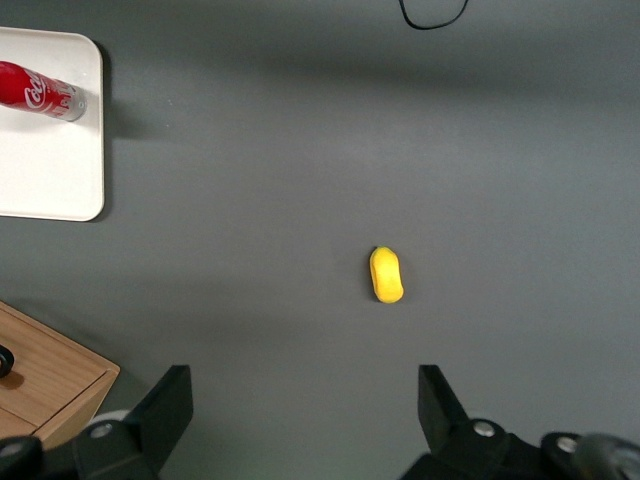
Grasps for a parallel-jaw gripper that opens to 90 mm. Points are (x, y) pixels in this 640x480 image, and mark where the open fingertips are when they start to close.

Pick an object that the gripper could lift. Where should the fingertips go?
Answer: [[364, 276], [403, 270]]

